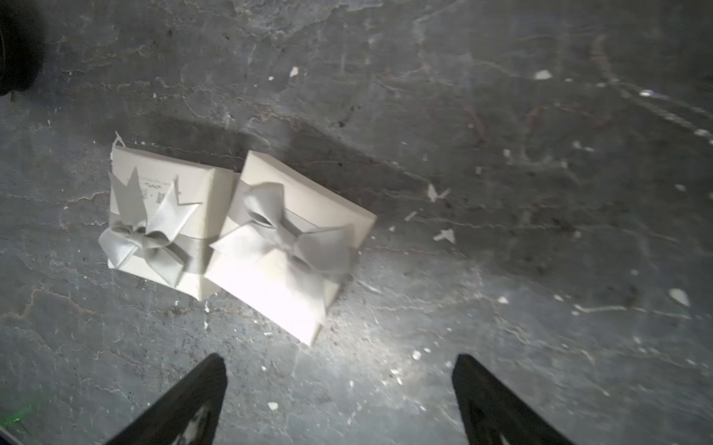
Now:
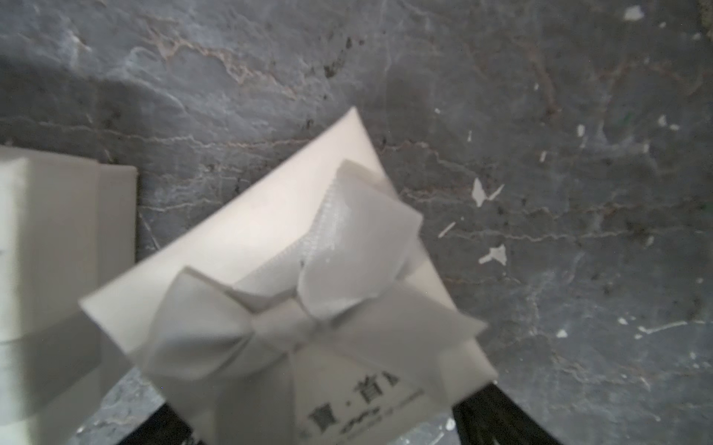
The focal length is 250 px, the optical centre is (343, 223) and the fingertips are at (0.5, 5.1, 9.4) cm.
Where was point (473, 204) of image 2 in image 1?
[429, 200]
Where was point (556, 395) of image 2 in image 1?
[502, 349]
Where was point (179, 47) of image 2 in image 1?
[270, 116]
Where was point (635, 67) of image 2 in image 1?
[548, 109]
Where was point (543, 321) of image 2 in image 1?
[486, 288]
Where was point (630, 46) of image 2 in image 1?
[542, 96]
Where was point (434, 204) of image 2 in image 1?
[402, 199]
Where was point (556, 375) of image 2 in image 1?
[500, 333]
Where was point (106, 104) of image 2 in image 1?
[237, 144]
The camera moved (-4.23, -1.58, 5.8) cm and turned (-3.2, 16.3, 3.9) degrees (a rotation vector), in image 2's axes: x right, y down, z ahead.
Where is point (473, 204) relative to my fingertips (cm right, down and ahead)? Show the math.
In image 1: (429, 200)
Lens distortion: small
With the camera's turn undone = (429, 200) rotated by (3.2, -16.3, -3.9) degrees = (353, 184)
Shift in x = 353 − 473 = -120 px
Pixels from centre = 353 − 343 = 10 px
Depth = (focal length × move right − pixels from centre × move ahead) ÷ shift = (250 × (-4.23) − 10 × 5.8) ÷ (-120) = (-1057.5 − 58) ÷ (-120) = -1115.5 ÷ (-120) = 9.3 cm
Right of the camera = (x − centre x) × depth ÷ focal length = (473 − 343) × 9.3 ÷ 250 = 4.8 cm
Down from the camera = (y − centre y) × depth ÷ focal length = (204 − 223) × 9.3 ÷ 250 = -0.7 cm
From the fingertips = (right, down, depth) − fingertips = (4.8, -0.7, 9.3) − (0.5, 5.1, 9.4) = (4.3, -5.8, -0.1) cm
Is that point where the fingertips would close? no
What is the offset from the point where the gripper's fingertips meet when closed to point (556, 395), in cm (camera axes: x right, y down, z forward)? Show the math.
In image 1: (502, 349)
Lens distortion: small
With the camera's turn undone = (502, 349) rotated by (3.2, -16.3, -3.9) degrees = (419, 311)
Shift in x = 419 − 556 = -137 px
Pixels from centre = 419 − 343 = 76 px
Depth = (focal length × move right − pixels from centre × move ahead) ÷ shift = (250 × (-4.23) − 76 × 5.8) ÷ (-137) = (-1057.5 − 440.8) ÷ (-137) = -1498.3 ÷ (-137) = 10.9 cm
Right of the camera ≈ 9.4 cm
Down from the camera ≈ 7.0 cm
From the fingertips = (right, down, depth) − fingertips = (9.4, 7.0, 10.9) − (0.5, 5.1, 9.4) = (8.9, 1.9, 1.5) cm
Is that point where the fingertips would close? no
